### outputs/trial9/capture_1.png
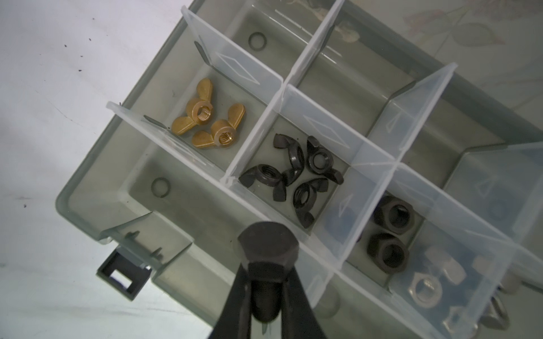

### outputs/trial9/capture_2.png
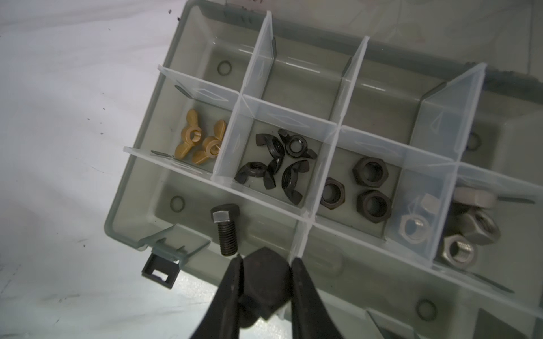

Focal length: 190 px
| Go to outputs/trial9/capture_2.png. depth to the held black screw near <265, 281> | 82mm |
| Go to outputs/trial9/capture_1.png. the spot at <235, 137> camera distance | 149mm |
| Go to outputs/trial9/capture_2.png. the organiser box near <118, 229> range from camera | 153mm |
